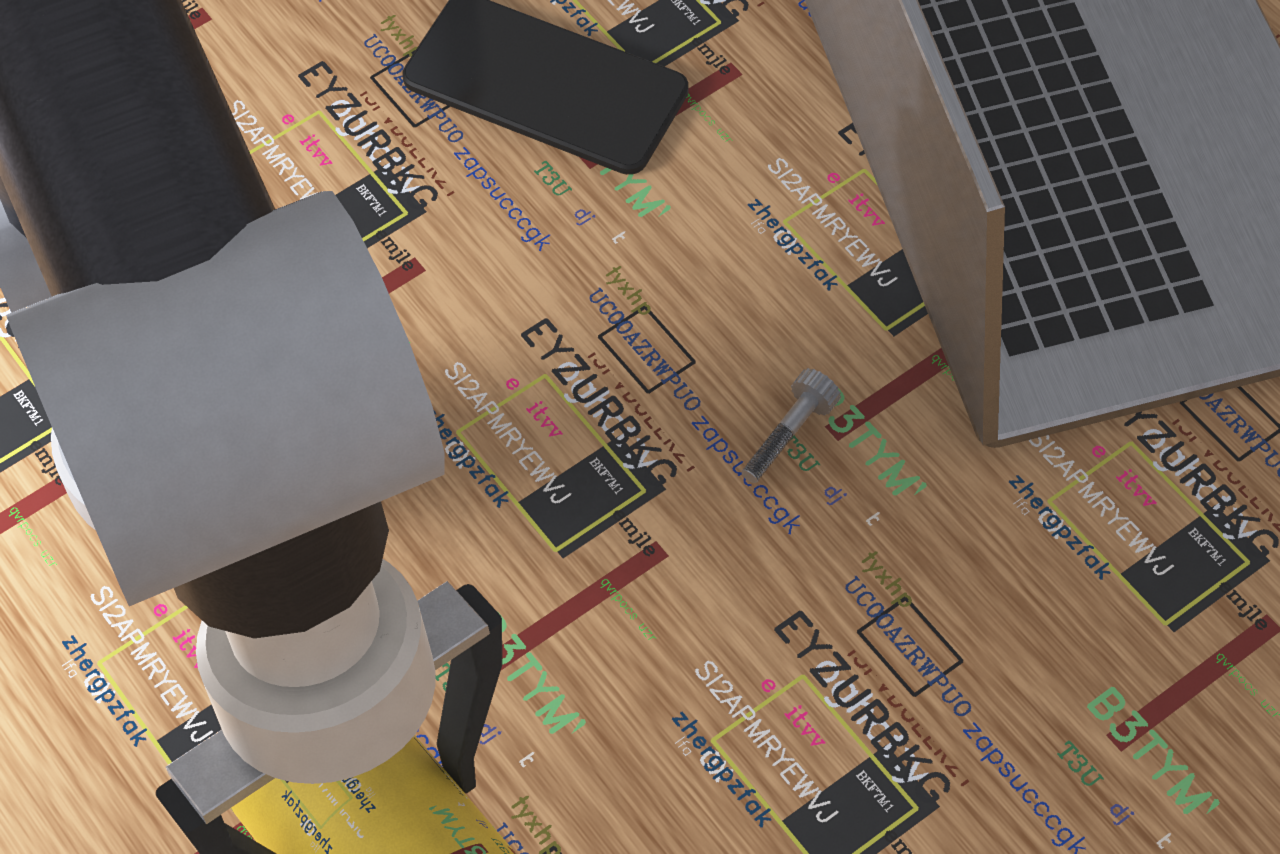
Taking pixel (240, 705) as the reference, the bolt @ (809, 401) is farther away by 51 cm.
Taking pixel (78, 206) as the reference, the laptop @ (1087, 187) is farther away by 67 cm.
Taking pixel (63, 292) as the reference, pixel (1092, 243) is farther away by 65 cm.
